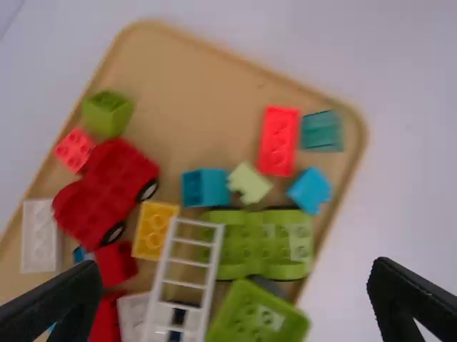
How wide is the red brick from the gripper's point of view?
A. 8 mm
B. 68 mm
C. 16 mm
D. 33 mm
D.
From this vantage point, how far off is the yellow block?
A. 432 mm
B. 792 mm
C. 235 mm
C.
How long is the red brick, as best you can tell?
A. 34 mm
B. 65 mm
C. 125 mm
B.
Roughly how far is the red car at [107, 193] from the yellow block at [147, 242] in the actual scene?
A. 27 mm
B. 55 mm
B.
